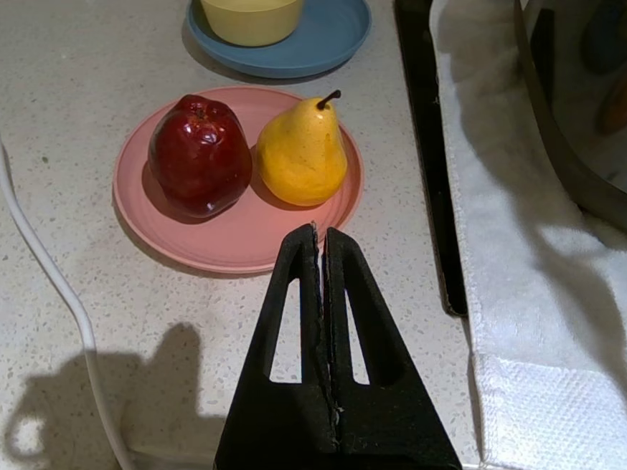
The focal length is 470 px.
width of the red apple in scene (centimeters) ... 6.4
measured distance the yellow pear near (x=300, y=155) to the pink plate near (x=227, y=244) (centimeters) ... 8.1
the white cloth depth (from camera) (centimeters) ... 31.6
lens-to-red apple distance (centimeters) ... 28.9
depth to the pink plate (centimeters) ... 33.4
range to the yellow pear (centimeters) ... 31.9
